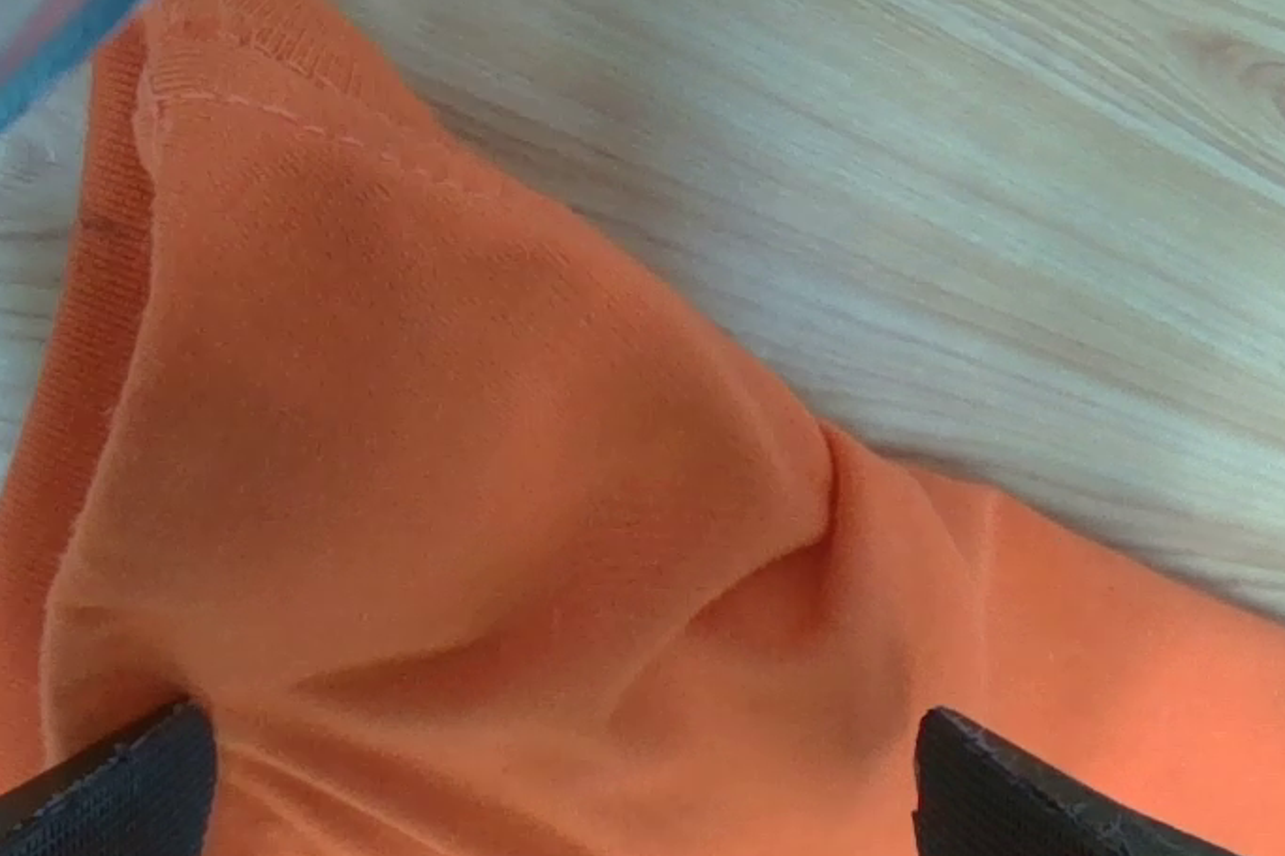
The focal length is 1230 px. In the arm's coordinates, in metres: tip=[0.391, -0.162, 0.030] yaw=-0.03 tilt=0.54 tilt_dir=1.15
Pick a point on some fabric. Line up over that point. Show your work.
Fabric: at (428, 508)
Going straight down, the gripper lands at: (557, 729)
Offset right in the image: about -0.015 m
Offset up in the image: about 0.030 m
Image right, in the arm's axes = (cos(yaw), sin(yaw)) = (cos(-0.03), sin(-0.03)) = (1.000, -0.030)
Image up, in the arm's axes = (-sin(yaw), cos(yaw)) = (0.030, 1.000)
Move = offset right * image right + offset up * image up = -0.015 * (1.000, -0.030) + 0.030 * (0.030, 1.000) = (-0.014, 0.030) m
Goal = tip + move = (0.391, -0.162) + (-0.014, 0.030) = (0.377, -0.132) m
Length of the move = sqrt((-0.014)^2 + 0.030^2) = 0.033 m
Lined up already (within 0.02 m)? 0.033 >= 0.02, so no
